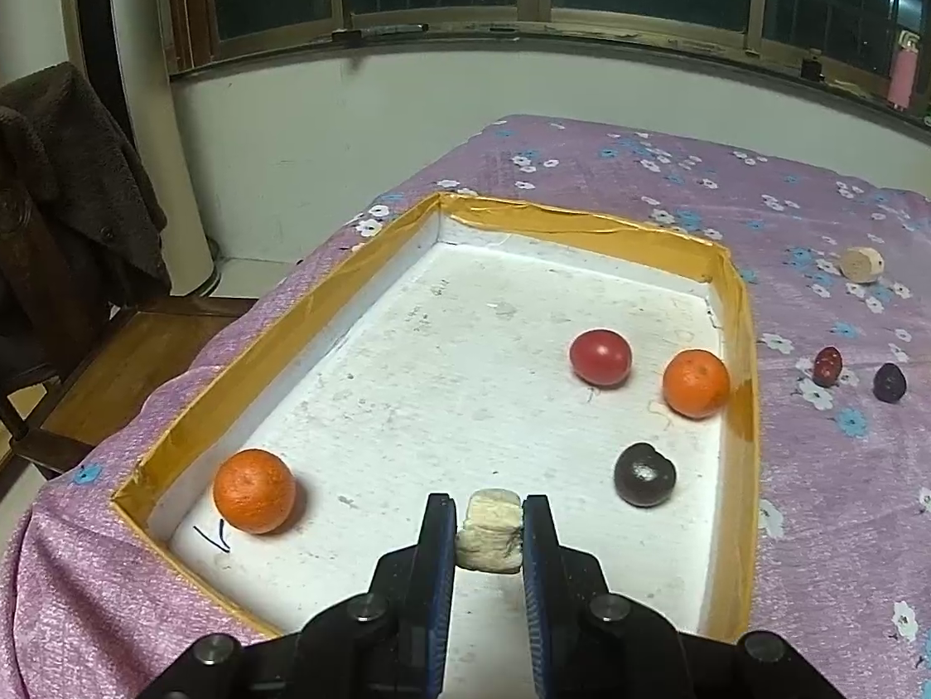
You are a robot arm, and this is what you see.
**Check whether the width of the red tomato at (600,356) is under 1.9 cm.**
No.

**From the camera, how far is the yellow-rimmed tray at (421,371)? (Unit: cm)**
26.9 cm.

